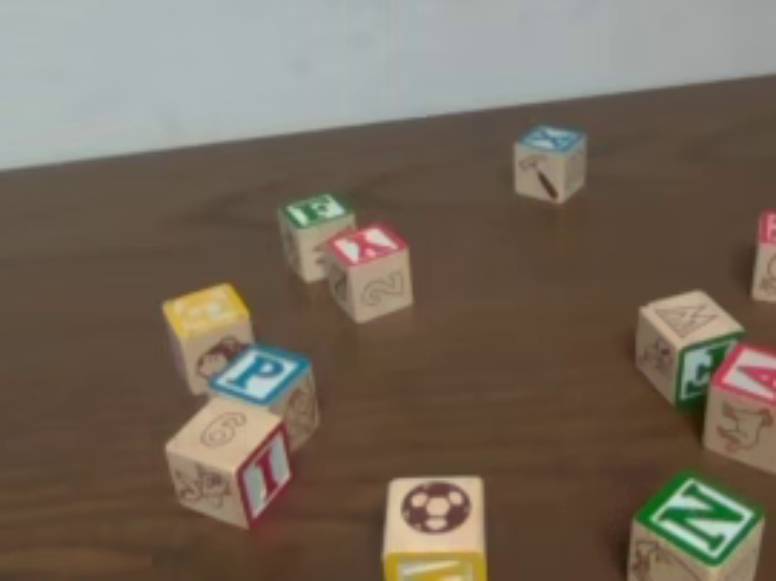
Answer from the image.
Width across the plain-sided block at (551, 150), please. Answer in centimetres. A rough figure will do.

4 centimetres

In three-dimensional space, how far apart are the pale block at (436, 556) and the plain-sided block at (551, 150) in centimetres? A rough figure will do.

28 centimetres

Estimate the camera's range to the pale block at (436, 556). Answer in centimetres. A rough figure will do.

27 centimetres

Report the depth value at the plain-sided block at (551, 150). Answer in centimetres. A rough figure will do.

50 centimetres

